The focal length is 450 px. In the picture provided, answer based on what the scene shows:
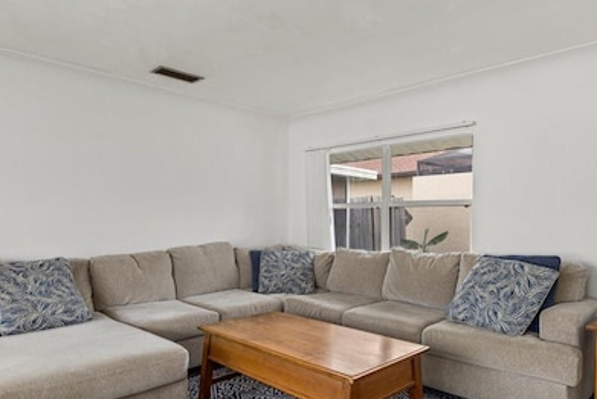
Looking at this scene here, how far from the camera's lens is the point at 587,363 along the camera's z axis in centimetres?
257

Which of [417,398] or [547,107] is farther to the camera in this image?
[547,107]

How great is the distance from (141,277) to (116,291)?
8.9 inches

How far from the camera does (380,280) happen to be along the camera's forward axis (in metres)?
3.84

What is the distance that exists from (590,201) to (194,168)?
3.28m

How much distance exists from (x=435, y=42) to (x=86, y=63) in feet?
8.45

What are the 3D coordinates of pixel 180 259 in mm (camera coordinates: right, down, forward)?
(-1048, 537, 3936)

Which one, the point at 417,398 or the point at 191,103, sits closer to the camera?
the point at 417,398

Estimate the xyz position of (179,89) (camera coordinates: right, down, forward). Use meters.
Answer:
(-1.09, -0.99, 4.13)

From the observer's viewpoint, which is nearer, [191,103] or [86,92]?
[86,92]

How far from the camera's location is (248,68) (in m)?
3.56

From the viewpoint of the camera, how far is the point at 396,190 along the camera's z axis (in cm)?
440

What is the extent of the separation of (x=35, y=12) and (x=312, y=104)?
266 centimetres

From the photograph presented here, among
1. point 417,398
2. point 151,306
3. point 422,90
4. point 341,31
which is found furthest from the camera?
point 422,90

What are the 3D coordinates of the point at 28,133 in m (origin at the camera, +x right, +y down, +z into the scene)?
(-2.01, -0.48, 3.32)

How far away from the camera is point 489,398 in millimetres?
2578

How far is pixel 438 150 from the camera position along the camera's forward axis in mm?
4071

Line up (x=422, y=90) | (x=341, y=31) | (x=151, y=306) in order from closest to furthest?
(x=341, y=31) < (x=151, y=306) < (x=422, y=90)

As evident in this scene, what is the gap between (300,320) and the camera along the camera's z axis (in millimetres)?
2939

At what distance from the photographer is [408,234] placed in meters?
4.26

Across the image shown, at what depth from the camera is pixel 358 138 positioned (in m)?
4.54

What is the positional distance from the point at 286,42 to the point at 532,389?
2580 millimetres

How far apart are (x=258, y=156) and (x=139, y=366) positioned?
3115 millimetres
